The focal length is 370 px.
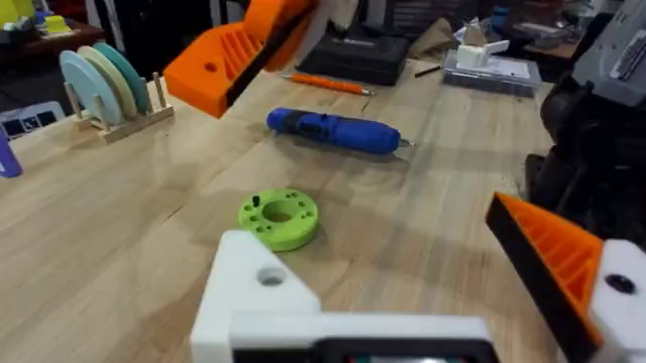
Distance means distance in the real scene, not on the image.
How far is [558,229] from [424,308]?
0.713 ft

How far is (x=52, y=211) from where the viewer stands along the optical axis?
0.420 m

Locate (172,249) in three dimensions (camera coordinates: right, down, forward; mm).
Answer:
(-153, 67, 381)

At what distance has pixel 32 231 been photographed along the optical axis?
394 mm

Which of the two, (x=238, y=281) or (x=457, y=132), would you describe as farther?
(x=457, y=132)

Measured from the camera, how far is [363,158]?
54.1 centimetres

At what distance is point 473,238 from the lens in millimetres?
417

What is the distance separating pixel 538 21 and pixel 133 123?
1.659 meters

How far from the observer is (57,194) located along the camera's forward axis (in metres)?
0.446

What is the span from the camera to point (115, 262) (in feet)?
1.194

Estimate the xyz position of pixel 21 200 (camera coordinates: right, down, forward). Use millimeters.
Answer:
(-353, 18, 434)

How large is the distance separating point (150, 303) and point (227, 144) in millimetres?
282

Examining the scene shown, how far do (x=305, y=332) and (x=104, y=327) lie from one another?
0.270 meters

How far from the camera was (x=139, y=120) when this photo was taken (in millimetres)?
576

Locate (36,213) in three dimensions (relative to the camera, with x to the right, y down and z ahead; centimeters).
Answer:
(-32.1, 3.2, 41.6)

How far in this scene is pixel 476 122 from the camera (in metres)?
0.659

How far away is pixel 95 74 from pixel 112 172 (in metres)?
0.139

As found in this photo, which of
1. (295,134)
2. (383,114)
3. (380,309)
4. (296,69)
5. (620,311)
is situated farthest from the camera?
(296,69)

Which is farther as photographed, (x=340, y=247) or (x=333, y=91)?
(x=333, y=91)

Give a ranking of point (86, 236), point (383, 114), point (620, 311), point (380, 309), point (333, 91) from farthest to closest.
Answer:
point (333, 91) → point (383, 114) → point (86, 236) → point (380, 309) → point (620, 311)

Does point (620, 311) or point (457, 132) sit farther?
point (457, 132)

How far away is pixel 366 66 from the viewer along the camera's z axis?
2.508ft

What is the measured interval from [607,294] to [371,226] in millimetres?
317
